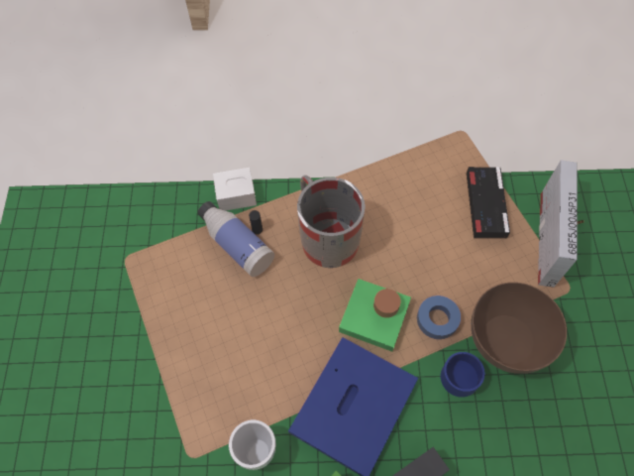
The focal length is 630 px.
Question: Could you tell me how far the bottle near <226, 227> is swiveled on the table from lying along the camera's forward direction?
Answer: 43°.

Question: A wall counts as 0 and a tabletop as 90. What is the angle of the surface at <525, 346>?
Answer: 90°.

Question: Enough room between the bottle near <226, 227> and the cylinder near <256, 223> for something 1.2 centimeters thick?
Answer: Nope.

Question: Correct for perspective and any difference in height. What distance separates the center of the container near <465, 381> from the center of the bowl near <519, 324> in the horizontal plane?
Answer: 9.3 centimeters.

